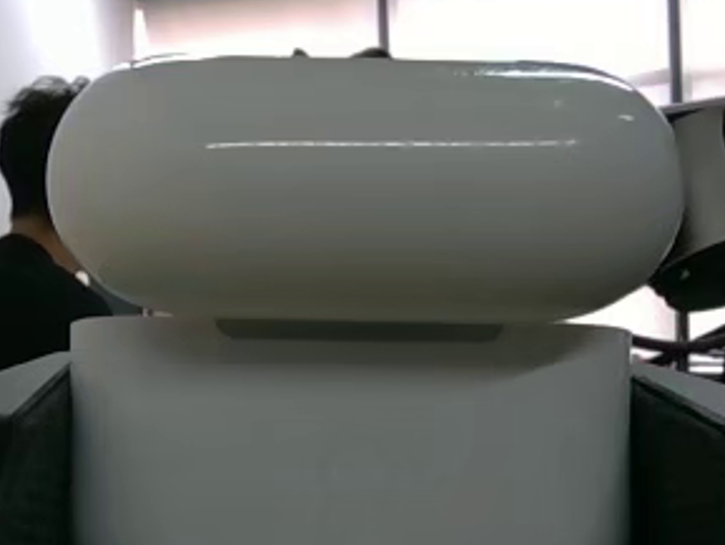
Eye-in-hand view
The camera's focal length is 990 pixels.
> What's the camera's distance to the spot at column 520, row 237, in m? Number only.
0.078
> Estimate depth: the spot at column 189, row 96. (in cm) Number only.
7.9
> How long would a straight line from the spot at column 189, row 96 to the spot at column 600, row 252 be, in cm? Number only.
3.5
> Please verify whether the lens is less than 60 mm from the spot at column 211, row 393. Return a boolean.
false
